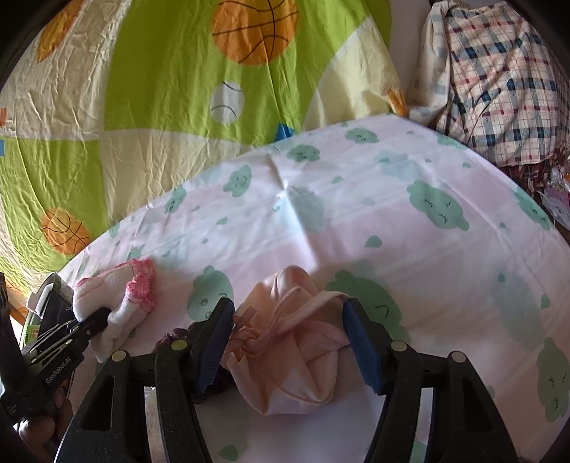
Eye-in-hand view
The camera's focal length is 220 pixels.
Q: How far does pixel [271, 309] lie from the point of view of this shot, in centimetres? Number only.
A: 11.5
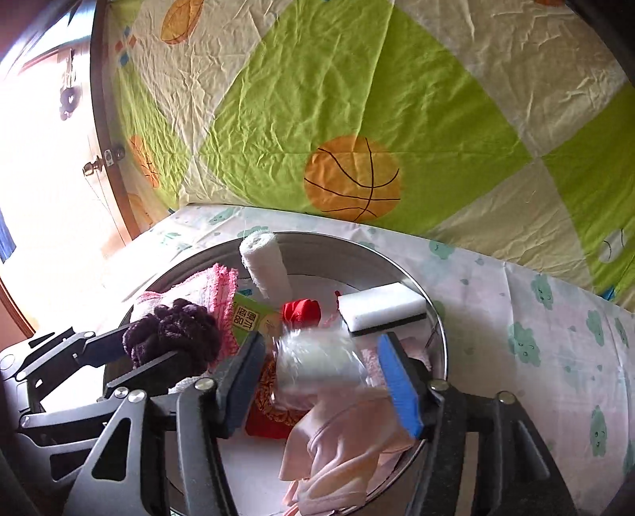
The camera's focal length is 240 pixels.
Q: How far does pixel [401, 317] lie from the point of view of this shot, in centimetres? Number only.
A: 15.9
